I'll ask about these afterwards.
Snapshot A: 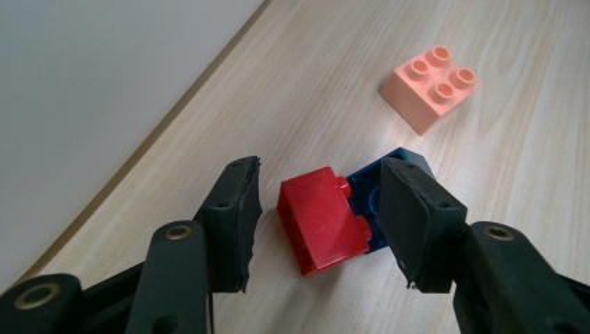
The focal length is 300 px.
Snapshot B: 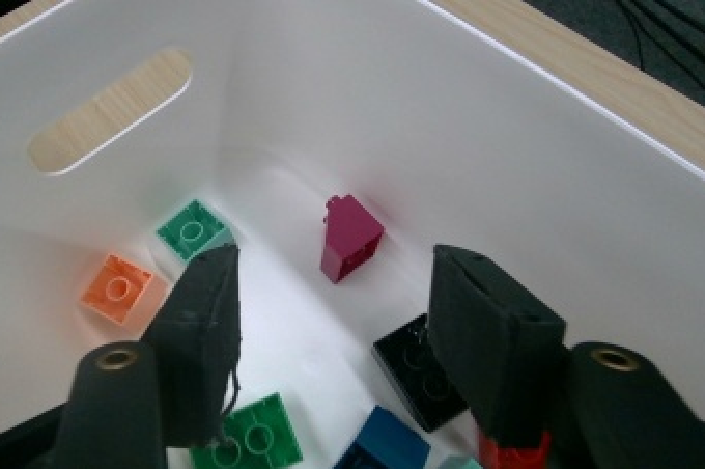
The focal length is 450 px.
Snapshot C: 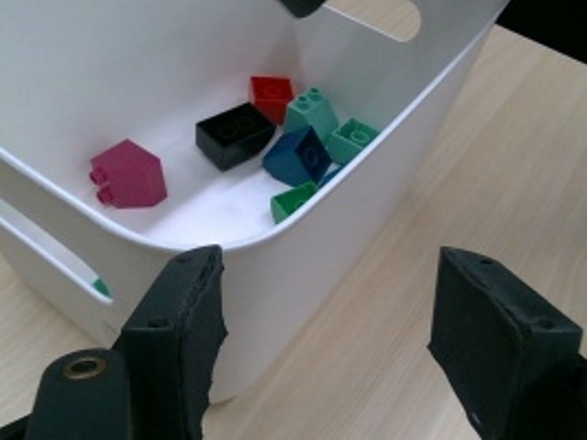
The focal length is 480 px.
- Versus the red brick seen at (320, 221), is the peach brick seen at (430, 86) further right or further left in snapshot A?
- right
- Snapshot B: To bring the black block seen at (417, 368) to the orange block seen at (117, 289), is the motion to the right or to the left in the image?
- left
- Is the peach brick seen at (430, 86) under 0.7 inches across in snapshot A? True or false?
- false
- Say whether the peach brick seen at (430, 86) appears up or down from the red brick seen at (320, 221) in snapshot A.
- up
